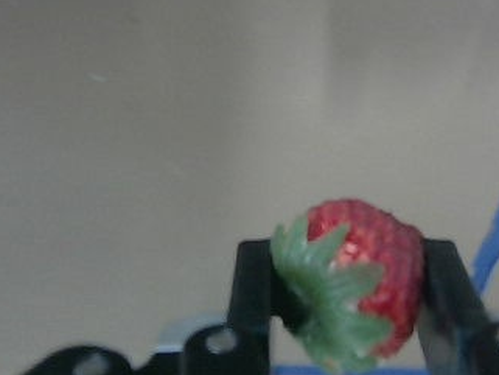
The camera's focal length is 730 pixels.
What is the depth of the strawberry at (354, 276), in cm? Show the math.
Physical size ≈ 3.0 cm
Edge pixels: (332, 201), (380, 359)
Apparent size = √((380 − 332)² + (359 − 201)²) = 165 px
Depth = focal length × physical size / apparent size = 730 × 3.0 / 165 = 13.3 cm
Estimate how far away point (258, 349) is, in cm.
11.3
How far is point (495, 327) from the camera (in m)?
0.115
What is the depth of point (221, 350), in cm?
10.8
